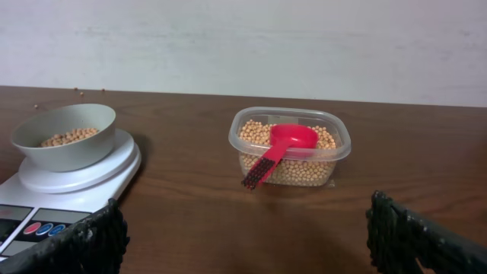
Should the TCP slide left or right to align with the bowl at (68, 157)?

Pretty sure it's left.

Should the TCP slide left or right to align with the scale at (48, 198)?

Pretty sure it's left.

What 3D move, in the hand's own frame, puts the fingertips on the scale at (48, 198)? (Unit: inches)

The gripper should go 9 in left, 5 in down and 6 in forward.

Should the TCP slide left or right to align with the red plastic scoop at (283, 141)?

Pretty sure it's right.

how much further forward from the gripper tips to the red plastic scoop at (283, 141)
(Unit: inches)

The red plastic scoop at (283, 141): 8 in.

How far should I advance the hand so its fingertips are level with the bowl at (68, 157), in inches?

About 7 in.

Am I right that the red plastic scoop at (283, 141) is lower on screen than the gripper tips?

No.

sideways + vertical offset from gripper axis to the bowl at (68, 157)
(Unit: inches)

To center the bowl at (68, 157) on the tool axis, the gripper moves 8 in left and 3 in down.

